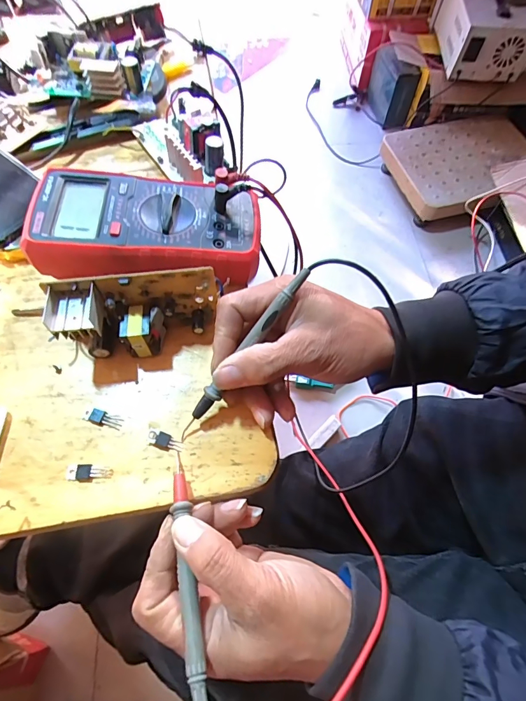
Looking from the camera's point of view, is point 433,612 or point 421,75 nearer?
point 433,612

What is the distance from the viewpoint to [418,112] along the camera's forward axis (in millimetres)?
1209

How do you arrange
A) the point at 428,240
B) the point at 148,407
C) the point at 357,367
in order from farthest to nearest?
the point at 428,240
the point at 148,407
the point at 357,367

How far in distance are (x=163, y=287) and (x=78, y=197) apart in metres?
0.119

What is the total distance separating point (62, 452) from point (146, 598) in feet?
0.378

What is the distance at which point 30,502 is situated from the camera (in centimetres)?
25.9

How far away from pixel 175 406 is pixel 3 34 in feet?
1.778

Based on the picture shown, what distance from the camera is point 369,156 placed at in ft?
4.065

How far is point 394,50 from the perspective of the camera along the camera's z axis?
1131 millimetres

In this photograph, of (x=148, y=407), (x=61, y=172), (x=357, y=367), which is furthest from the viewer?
(x=61, y=172)

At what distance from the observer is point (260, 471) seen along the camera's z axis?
0.886ft

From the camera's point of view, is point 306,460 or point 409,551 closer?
point 409,551

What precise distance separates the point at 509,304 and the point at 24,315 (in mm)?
376

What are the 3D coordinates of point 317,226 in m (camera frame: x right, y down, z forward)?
(0.168, -0.384, 1.194)

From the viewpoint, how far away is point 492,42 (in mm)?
1011

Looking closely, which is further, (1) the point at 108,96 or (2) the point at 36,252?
(1) the point at 108,96

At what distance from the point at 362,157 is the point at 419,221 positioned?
31.9cm

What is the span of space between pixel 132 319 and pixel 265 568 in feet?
0.615

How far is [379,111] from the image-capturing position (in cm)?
132.6

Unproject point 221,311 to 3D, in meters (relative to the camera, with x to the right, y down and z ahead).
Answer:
(-0.028, -0.027, 0.265)

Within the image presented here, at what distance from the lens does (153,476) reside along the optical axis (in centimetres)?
26.8

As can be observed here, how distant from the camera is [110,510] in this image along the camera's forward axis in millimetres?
258

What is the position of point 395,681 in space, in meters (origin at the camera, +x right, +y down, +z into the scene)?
(0.072, 0.180, 0.211)
